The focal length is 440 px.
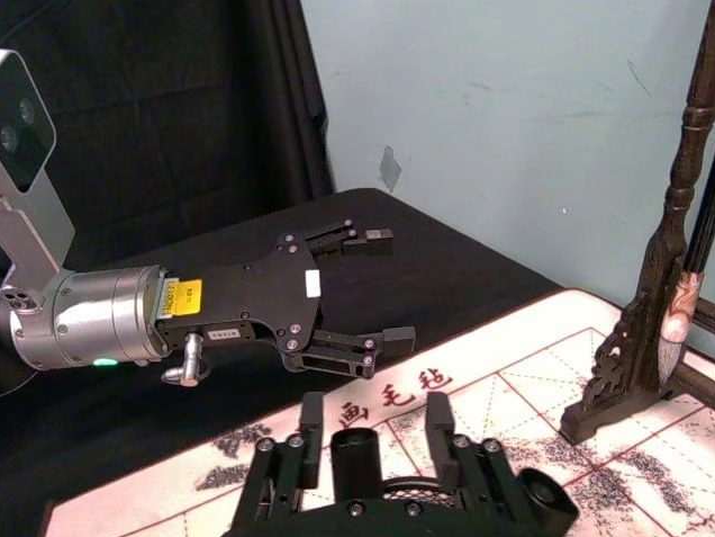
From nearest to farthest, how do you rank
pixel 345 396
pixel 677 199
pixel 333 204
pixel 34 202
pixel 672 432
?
pixel 34 202 → pixel 677 199 → pixel 672 432 → pixel 345 396 → pixel 333 204

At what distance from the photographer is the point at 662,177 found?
0.34m

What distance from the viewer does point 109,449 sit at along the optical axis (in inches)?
13.67

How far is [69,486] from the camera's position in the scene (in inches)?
12.67

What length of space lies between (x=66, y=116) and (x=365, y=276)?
55.5cm

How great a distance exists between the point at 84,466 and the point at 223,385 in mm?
117

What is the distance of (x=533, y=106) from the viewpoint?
0.42 metres

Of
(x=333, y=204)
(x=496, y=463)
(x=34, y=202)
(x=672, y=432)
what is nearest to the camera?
(x=496, y=463)

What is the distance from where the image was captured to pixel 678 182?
0.735 feet

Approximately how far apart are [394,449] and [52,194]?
10.19 inches

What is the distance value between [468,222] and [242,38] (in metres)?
0.56

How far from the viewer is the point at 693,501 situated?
0.832 ft

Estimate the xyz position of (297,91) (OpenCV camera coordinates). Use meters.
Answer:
(-0.115, -0.337, 0.842)

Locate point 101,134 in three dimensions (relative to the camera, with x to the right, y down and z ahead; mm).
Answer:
(-422, -221, 723)

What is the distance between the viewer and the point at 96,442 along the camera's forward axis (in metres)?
0.35

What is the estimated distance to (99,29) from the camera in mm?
680

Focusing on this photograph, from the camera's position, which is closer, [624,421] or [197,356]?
[197,356]

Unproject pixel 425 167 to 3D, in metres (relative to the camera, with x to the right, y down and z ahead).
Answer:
(0.096, -0.142, 0.623)

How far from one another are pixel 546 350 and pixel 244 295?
0.26 meters

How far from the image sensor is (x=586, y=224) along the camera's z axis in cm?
41.5

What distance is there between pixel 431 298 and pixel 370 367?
237 mm

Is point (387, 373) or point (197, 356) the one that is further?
point (387, 373)

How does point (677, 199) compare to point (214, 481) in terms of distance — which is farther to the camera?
point (214, 481)
